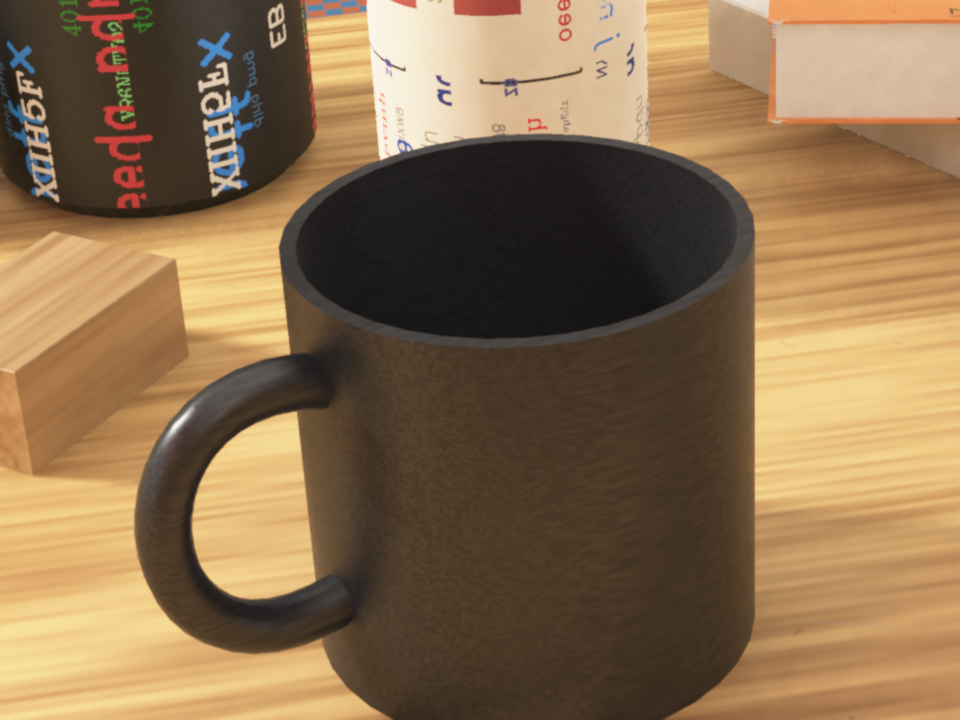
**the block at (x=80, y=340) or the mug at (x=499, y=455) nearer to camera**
The mug.

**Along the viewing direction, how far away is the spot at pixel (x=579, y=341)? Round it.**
Around 38 centimeters.

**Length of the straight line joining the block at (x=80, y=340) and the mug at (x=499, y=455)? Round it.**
Around 16 centimeters.

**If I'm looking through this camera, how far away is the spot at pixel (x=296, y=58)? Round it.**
Around 63 centimeters.

